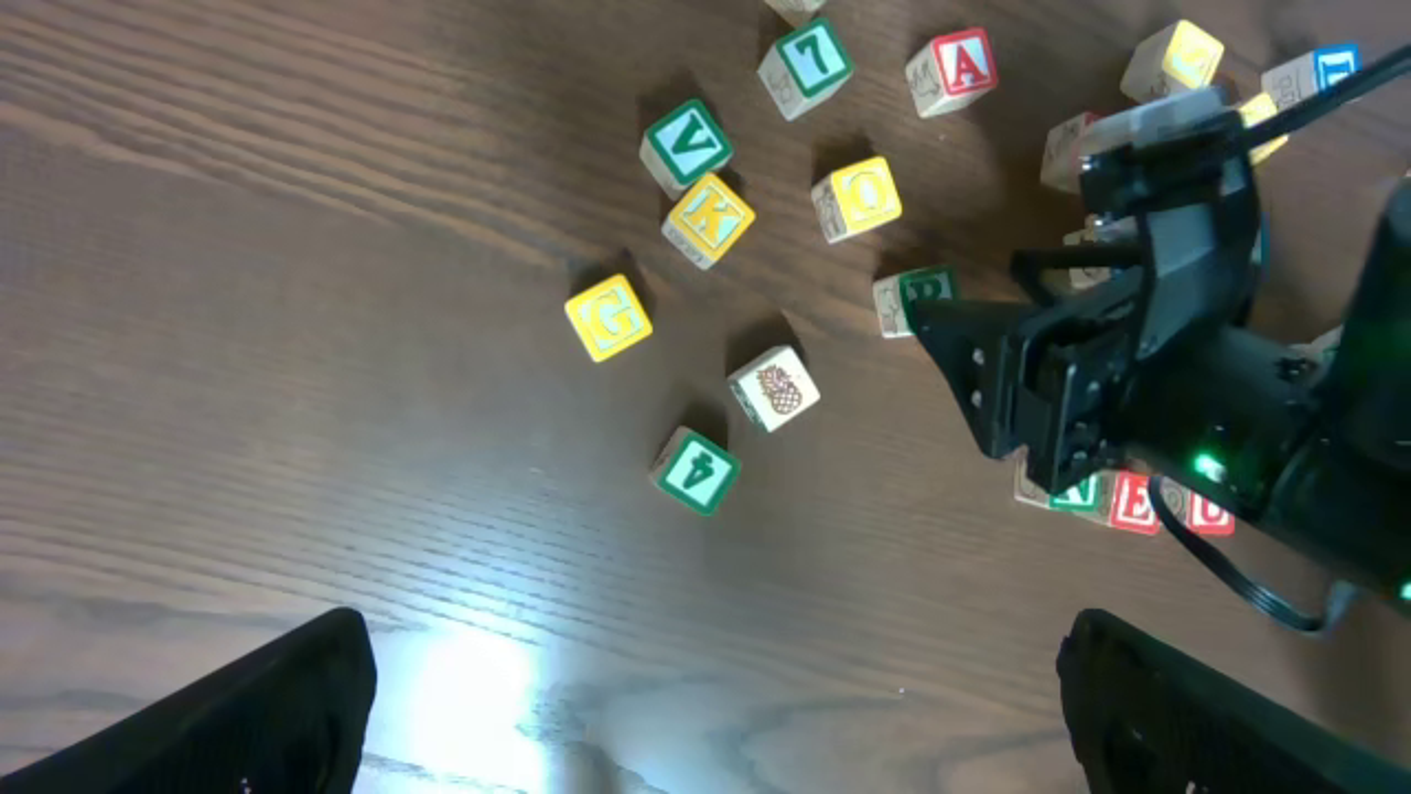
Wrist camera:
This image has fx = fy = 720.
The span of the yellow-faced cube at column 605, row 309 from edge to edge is 3.1 centimetres.
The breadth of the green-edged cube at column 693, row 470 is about 3.6 centimetres.
